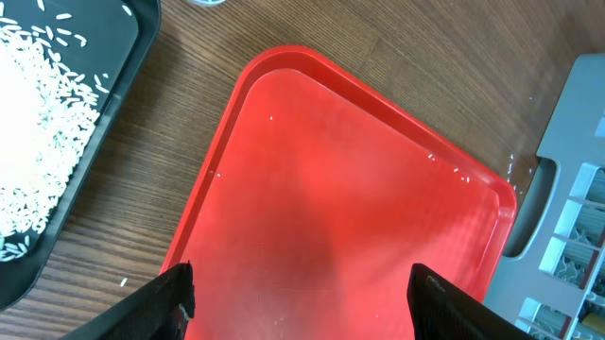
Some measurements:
Q1. What's the camera depth reading for point x=280, y=146? Roughly is fine.
A1. 239 millimeters

Q2. What's the camera depth reading for point x=292, y=268? Roughly is fine.
A2. 266 millimeters

Q3. What's the camera depth reading for point x=265, y=187? Roughly is fine.
A3. 240 millimeters

Q4. What's the camera depth reading for point x=289, y=187? Roughly is fine.
A4. 250 millimeters

Q5. What's the camera depth reading for point x=25, y=304? Roughly is fine.
A5. 183 millimeters

Q6. What's the camera depth reading for point x=70, y=206? Roughly is fine.
A6. 169 millimeters

Q7. Estimate how far from the lens point x=82, y=58 is. Roughly is fine.
A7. 171 millimeters

Q8. Calculate the distance from point x=82, y=58 to point x=265, y=187. Roughly is fine.
A8. 140 millimeters

